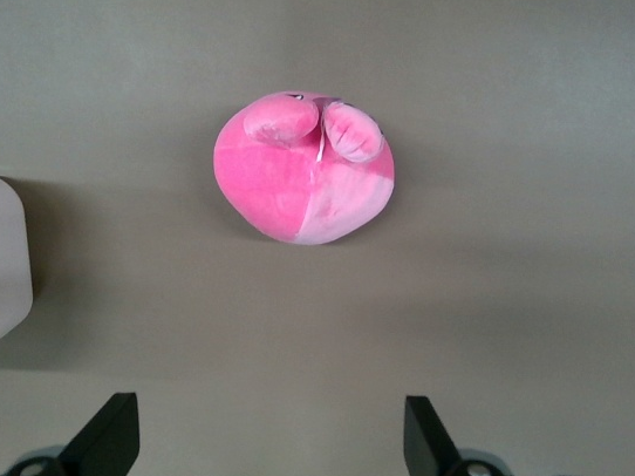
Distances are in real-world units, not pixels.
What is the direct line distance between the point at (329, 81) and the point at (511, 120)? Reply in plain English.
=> Straight-line distance, the point at (329, 81) to the point at (511, 120): 0.215 m.
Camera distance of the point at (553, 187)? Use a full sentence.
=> From the lens, the point at (553, 187) is about 0.548 m away.
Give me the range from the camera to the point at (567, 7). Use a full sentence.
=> The point at (567, 7) is at a depth of 0.501 m.
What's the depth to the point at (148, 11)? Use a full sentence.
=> The estimated depth of the point at (148, 11) from the camera is 0.498 m.
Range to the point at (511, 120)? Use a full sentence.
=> From the lens, the point at (511, 120) is about 0.529 m away.
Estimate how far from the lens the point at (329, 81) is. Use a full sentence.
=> From where the picture was taken, the point at (329, 81) is about 0.517 m away.
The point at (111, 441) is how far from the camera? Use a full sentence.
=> The photo places the point at (111, 441) at a depth of 0.129 m.
